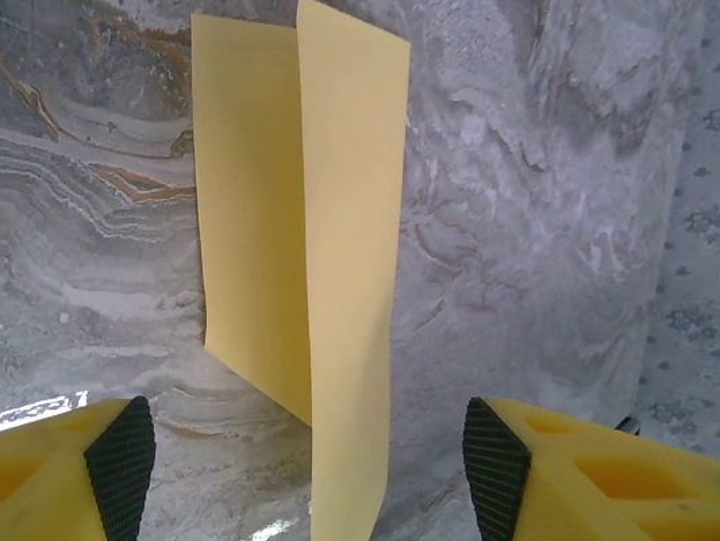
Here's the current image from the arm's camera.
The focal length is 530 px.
Q: Were the marble at column 31, row 271 moved across to the gripper's other side, would it appear right of the gripper in the image?
A: Yes
Q: Does hugging the right side of the frame give less or more clearance from the marble at column 31, row 271 than hugging the left side?
A: More
